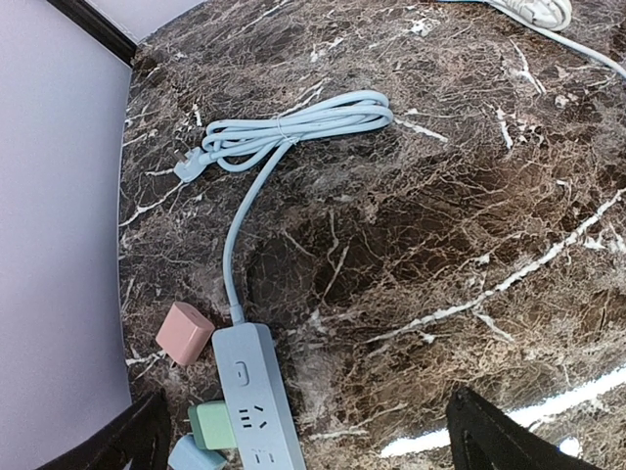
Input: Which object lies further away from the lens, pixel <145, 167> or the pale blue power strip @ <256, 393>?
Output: Pixel <145, 167>, by depth.
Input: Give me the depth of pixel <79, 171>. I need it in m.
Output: Around 0.372 m.
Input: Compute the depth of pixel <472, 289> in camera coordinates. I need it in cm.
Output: 22.3 cm.
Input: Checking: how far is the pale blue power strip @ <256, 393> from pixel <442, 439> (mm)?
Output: Looks like 145 mm.
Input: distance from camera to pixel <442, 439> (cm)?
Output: Close to 20.4 cm.
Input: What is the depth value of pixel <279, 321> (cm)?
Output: Around 26.9 cm.
